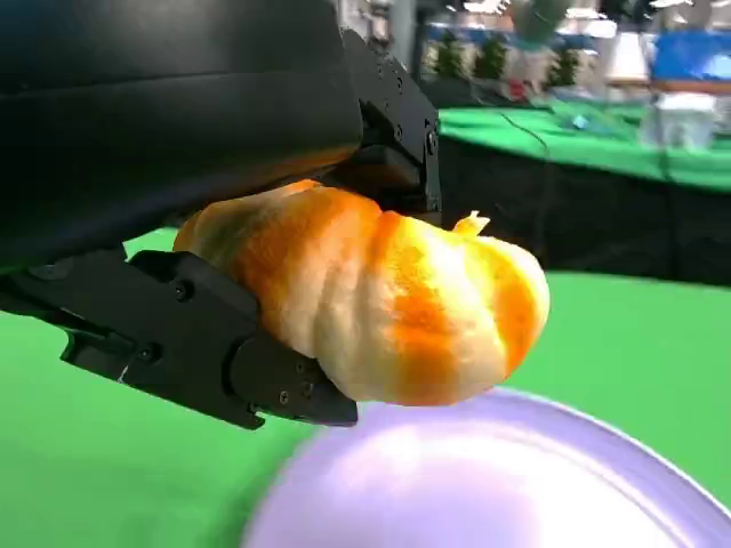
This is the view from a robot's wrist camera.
1. Is point x=226, y=466 farther from the camera than point x=713, y=507, or is it the other way around?
Point x=226, y=466.
2. the depth at the plate near x=514, y=481?
0.203 m.
3. Find the bread. Give the pixel, then the depth in meters.
x=388, y=309, 0.097 m
